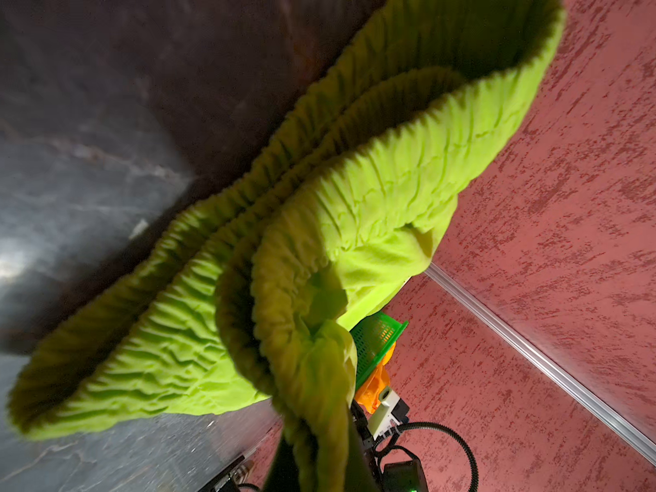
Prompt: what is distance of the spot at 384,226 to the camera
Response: 9.8cm

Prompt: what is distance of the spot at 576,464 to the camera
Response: 79.1cm

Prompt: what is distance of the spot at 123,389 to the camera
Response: 7.9cm

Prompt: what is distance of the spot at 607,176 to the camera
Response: 37.6cm

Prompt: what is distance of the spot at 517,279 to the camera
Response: 67.7cm

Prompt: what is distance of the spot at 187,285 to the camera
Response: 7.8cm

